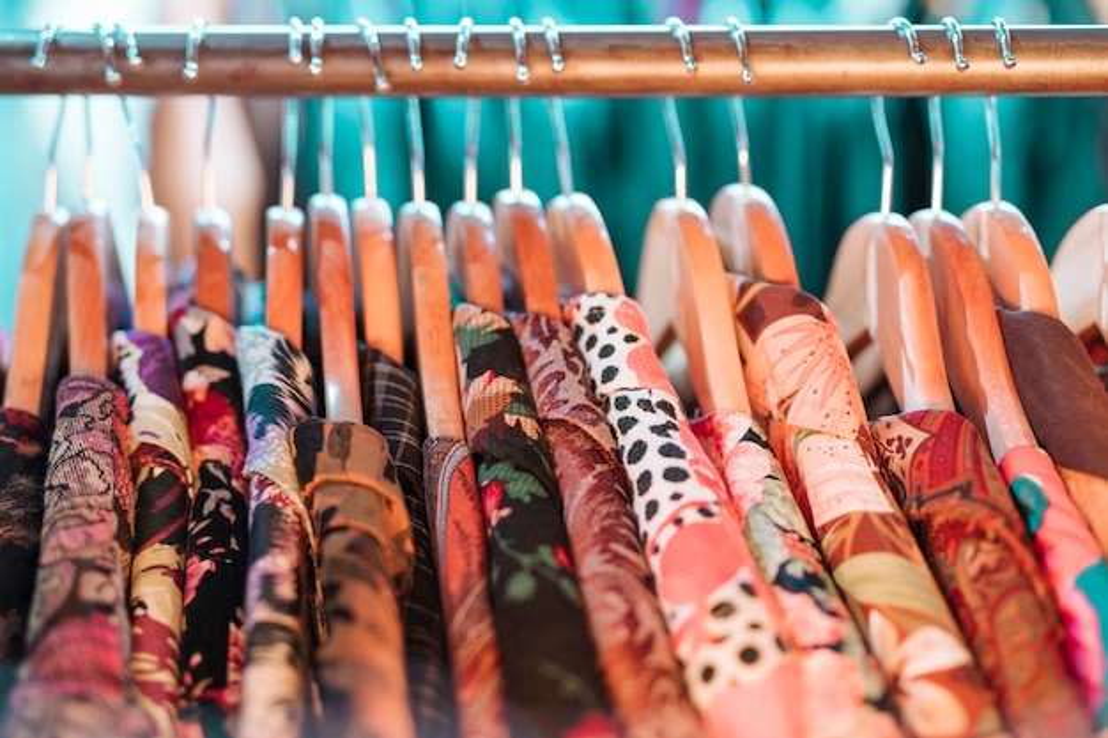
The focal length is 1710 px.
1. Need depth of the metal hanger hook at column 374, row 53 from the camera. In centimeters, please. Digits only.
68.3
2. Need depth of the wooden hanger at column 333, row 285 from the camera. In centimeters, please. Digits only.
70.2
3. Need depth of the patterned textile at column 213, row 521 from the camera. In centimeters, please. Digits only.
63.1
